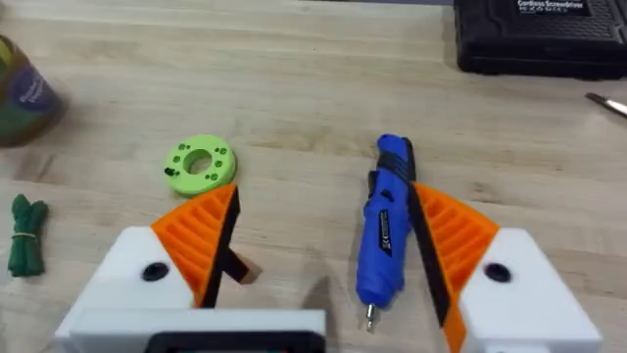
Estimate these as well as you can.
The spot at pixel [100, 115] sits 536 millimetres from the camera.
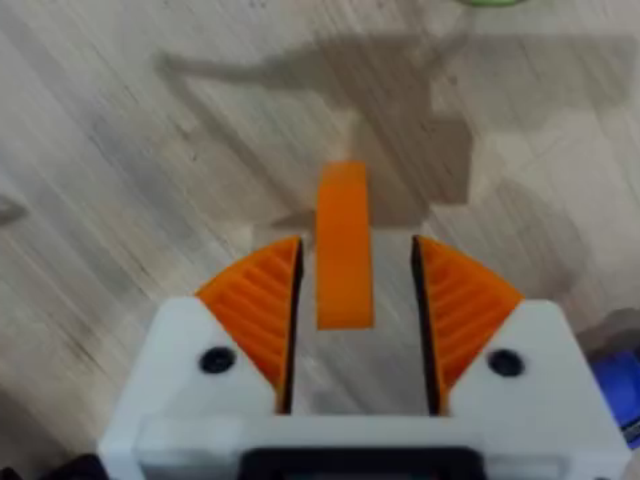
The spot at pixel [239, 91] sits 225 millimetres from the camera.
